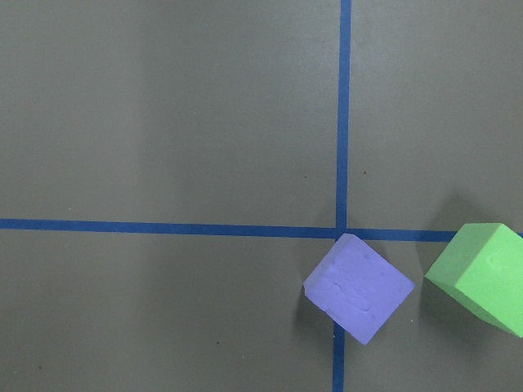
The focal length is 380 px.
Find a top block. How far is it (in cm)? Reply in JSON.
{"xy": [355, 285], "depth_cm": 28.7}
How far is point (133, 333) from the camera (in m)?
0.36
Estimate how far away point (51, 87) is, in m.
0.38
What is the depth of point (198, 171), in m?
0.36
